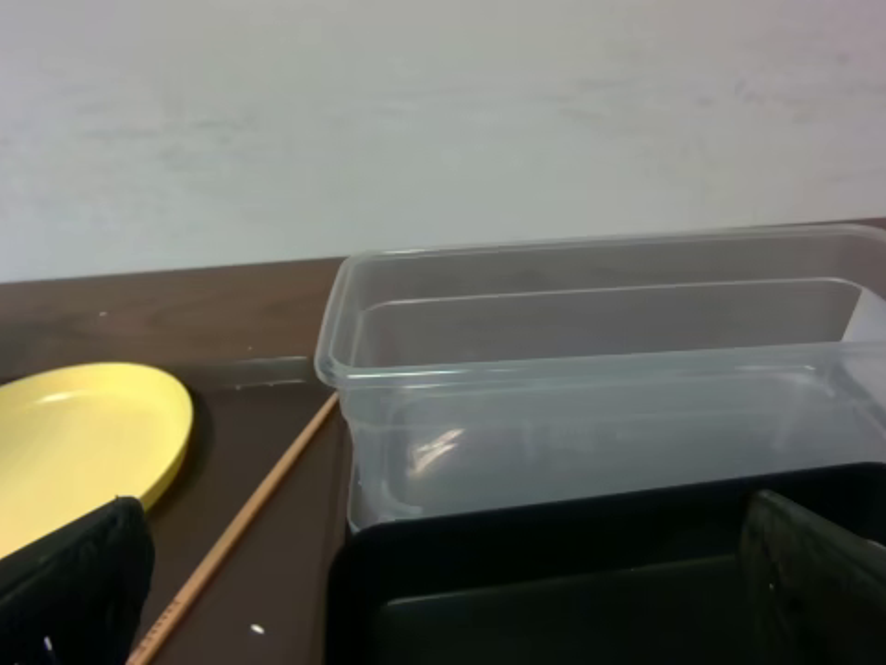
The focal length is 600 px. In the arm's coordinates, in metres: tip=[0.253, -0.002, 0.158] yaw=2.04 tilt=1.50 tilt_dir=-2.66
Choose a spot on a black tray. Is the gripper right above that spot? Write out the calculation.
Black tray: pixel (587, 544)
Where the gripper would land: below the image
Error right in the image ≈ 0.056 m
Error up in the image ≈ 0.123 m
Image right, in the arm's axes = (cos(yaw), sin(yaw)) = (cos(2.04), sin(2.04)) = (-0.452, 0.892)
Image up, in the arm's axes = (-sin(yaw), cos(yaw)) = (-0.892, -0.452)
Move = error right × image right + error up × image up = 0.056 × (-0.452, 0.892) + 0.123 × (-0.892, -0.452) = (-0.135, -0.006) m
New position = tip + move = (0.253, -0.002) + (-0.135, -0.006) = (0.118, -0.008) m
Length of the move = √((-0.135)² + (-0.006)²) = 0.135 m
Lined up (within 0.02 m)? 0.135 ≥ 0.02, so no
